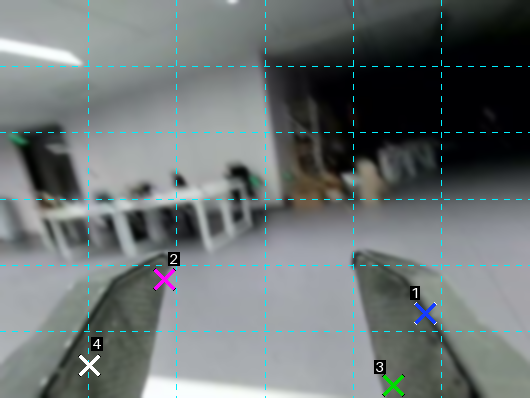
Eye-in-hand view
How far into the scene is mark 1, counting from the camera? approx. 6.1 centimetres
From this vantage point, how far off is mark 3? approx. 7.1 centimetres
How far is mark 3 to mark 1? approx. 2.4 centimetres
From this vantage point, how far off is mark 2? approx. 9.8 centimetres
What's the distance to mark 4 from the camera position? approx. 5.9 centimetres
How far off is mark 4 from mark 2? approx. 4.0 centimetres
